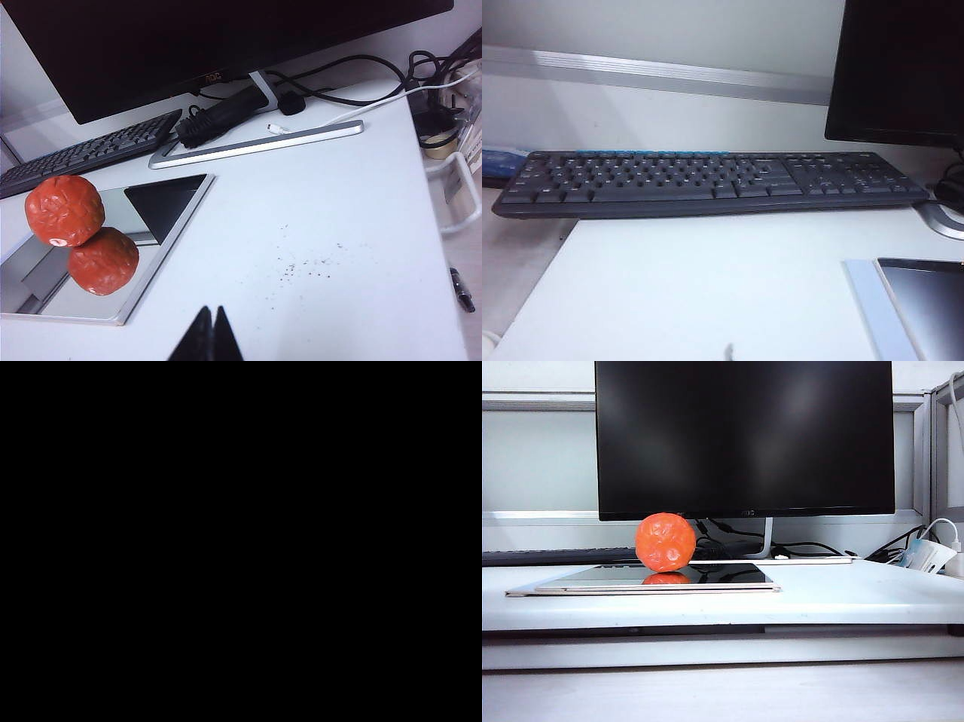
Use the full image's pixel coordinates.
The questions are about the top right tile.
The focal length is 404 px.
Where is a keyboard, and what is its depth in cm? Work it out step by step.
Pixel: (706, 178)
Edge pixels: (507, 184), (915, 184)
Apparent size = 915 - 507 = 408 px
Actual size: about 42.9 cm
Depth = focal length * actual size / apparent size = 404 * 42.9 / 408 = 42.5 cm
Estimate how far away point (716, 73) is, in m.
0.542
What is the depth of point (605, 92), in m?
0.545
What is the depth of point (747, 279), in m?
0.326
